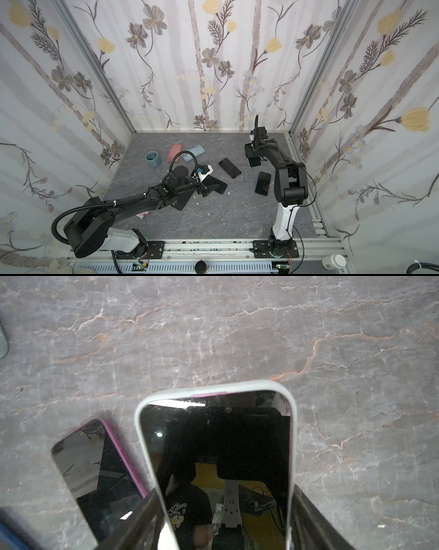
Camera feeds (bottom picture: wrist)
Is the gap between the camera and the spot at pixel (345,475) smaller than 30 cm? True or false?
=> true
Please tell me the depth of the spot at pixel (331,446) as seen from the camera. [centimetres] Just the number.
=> 18.5
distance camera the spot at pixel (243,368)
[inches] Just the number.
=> 7.6
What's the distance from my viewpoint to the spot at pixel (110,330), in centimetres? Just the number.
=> 19.8
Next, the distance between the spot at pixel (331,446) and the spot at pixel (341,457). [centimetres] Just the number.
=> 1.7
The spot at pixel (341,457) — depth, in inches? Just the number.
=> 7.2
